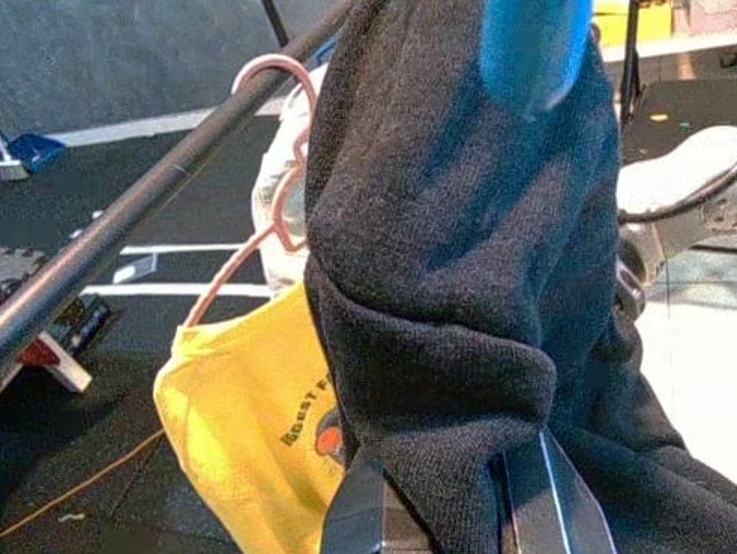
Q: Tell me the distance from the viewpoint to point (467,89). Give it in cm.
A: 7.3cm.
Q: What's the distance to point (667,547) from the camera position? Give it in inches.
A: 4.0in.
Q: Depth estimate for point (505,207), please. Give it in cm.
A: 7.6cm.
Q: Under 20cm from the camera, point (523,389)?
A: Yes.
